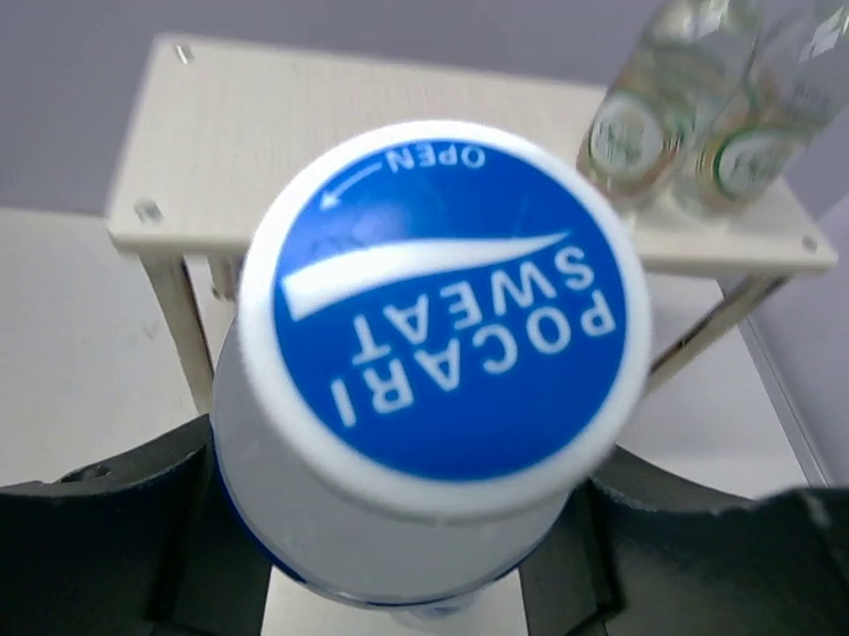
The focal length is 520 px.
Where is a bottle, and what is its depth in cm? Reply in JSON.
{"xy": [682, 73], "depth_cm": 27.9}
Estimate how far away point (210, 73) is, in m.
0.362
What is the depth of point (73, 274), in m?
0.641
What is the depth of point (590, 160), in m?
0.346
